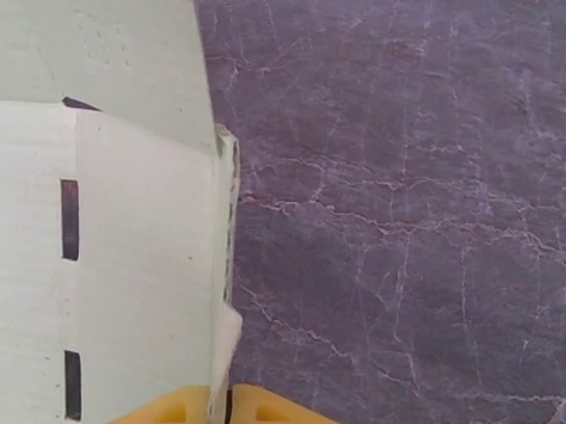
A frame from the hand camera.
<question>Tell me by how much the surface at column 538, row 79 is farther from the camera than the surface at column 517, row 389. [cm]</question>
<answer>Approximately 4.6 centimeters.</answer>
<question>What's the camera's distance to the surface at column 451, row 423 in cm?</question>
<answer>It's 19.8 centimeters away.</answer>
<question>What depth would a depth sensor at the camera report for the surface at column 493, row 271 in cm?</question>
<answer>21.9 centimeters from the camera.</answer>
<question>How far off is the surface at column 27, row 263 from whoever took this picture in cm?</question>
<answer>The depth is 13.4 centimeters.</answer>
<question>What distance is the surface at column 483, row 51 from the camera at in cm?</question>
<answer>Estimated at 25.3 centimeters.</answer>
